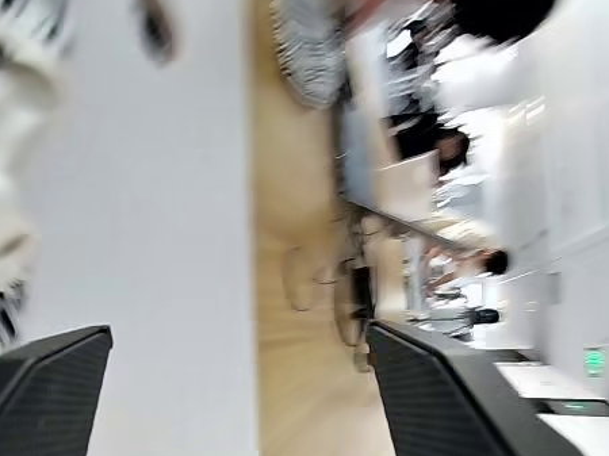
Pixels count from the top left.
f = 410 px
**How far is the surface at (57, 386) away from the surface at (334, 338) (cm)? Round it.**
55cm.

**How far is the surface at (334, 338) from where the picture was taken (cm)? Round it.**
60cm.

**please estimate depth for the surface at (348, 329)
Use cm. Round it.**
66cm.

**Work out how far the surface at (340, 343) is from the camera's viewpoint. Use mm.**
614mm.

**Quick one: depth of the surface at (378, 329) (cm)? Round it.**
10cm.

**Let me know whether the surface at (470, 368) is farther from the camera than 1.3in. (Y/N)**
Y.

